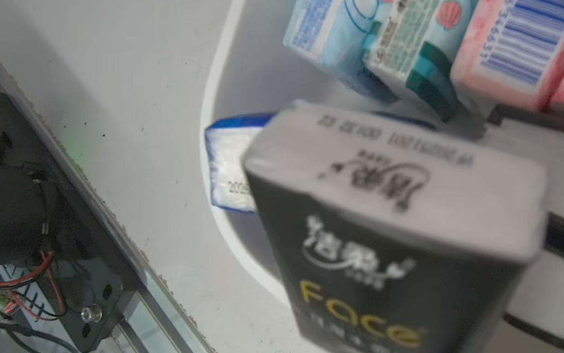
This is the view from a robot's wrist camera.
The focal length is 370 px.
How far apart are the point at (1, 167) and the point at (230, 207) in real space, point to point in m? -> Roughly 0.224 m in a straight line.
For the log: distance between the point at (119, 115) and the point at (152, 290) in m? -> Roughly 0.106 m in a straight line.
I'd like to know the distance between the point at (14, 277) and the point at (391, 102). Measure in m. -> 0.292 m or so.
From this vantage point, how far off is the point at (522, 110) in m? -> Looks like 0.085 m.
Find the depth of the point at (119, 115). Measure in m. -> Roughly 0.255 m from the viewpoint.
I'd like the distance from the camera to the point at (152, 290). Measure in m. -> The camera is 0.238 m from the point at (152, 290).
